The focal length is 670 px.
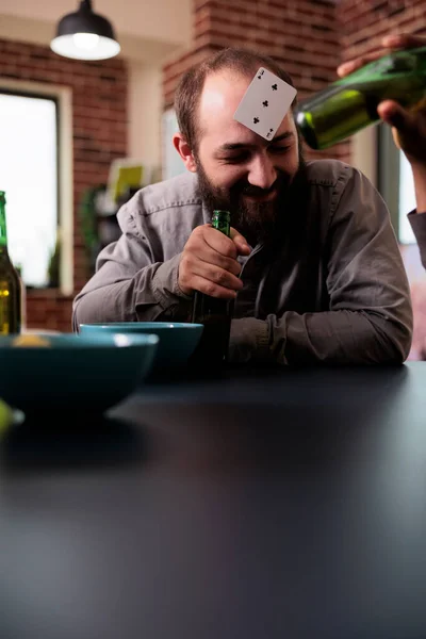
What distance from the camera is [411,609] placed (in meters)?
0.26

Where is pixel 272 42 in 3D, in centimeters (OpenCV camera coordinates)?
(42, -197, 479)

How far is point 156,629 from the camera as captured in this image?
0.25m

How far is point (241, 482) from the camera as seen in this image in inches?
17.1

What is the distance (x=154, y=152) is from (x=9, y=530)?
17.7 feet

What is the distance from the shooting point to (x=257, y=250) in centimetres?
150

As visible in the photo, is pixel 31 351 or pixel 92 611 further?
pixel 31 351

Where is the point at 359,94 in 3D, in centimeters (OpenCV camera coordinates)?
(18, -27, 82)

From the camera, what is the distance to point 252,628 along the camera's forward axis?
247mm

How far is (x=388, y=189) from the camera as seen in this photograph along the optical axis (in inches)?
186

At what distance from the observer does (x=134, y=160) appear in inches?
227

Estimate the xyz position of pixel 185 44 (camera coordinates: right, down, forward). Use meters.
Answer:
(-0.19, -1.95, 4.77)

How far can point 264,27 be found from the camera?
4758 millimetres

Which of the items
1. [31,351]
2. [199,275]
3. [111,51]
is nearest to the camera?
[31,351]

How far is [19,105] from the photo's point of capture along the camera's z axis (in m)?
5.54

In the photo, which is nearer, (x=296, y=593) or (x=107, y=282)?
(x=296, y=593)

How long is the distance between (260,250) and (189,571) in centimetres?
125

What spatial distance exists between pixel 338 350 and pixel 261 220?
1.28 ft

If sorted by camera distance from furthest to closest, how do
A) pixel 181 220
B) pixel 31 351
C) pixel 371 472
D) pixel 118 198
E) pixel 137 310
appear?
pixel 118 198, pixel 181 220, pixel 137 310, pixel 31 351, pixel 371 472

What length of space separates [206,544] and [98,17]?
141 inches

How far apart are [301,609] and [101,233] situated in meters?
5.21

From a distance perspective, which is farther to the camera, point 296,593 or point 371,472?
point 371,472

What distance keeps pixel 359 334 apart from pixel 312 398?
1.68ft
